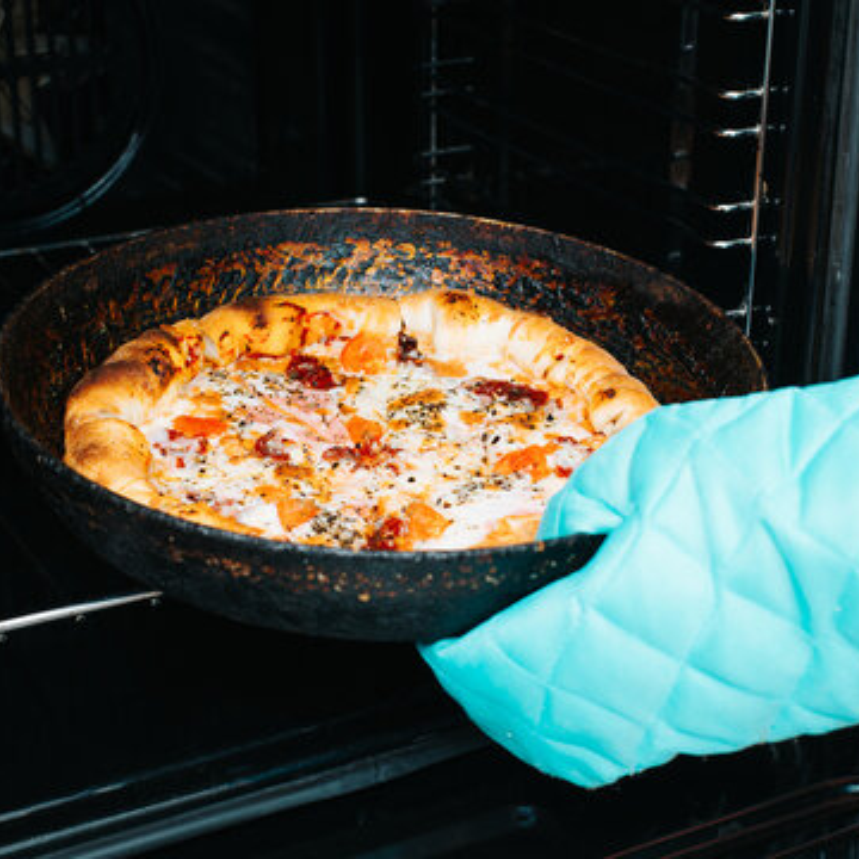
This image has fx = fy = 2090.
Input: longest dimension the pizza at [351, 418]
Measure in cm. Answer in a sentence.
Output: The estimate for the length of the pizza at [351, 418] is 21.9 centimeters.
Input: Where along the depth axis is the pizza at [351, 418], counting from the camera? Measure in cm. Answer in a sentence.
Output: In this image, the depth of the pizza at [351, 418] is roughly 78.6 centimeters.
